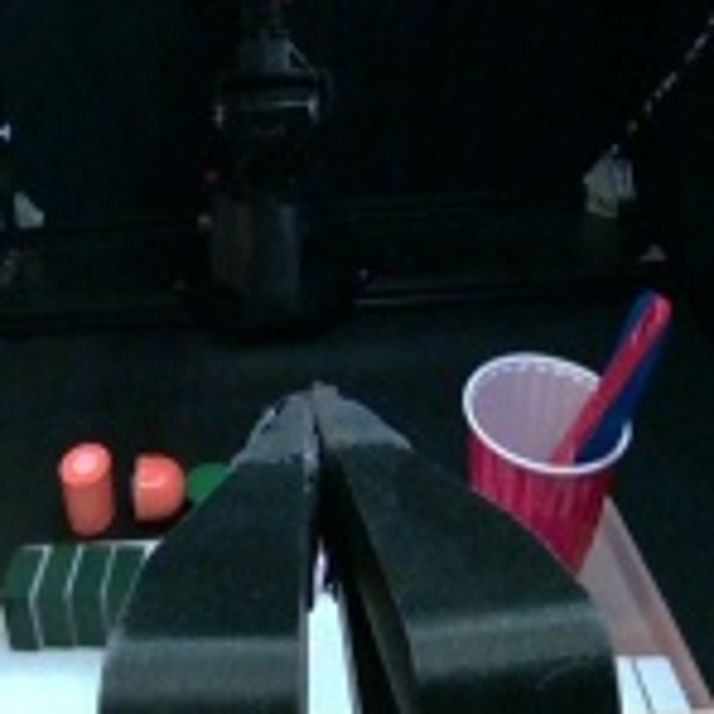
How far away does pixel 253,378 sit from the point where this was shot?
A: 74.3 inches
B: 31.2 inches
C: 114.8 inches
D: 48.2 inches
B: 31.2 inches

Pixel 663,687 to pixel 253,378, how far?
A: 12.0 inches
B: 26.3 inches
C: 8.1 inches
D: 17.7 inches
D: 17.7 inches

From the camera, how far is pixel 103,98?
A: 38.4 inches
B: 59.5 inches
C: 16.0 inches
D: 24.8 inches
A: 38.4 inches

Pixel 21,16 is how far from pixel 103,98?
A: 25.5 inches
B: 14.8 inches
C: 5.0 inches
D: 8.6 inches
C: 5.0 inches

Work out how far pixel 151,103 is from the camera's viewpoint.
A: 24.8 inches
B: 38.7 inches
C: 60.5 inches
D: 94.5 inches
B: 38.7 inches

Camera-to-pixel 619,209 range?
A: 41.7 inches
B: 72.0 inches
A: 41.7 inches

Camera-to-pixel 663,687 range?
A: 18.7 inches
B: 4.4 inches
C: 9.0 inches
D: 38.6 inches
A: 18.7 inches

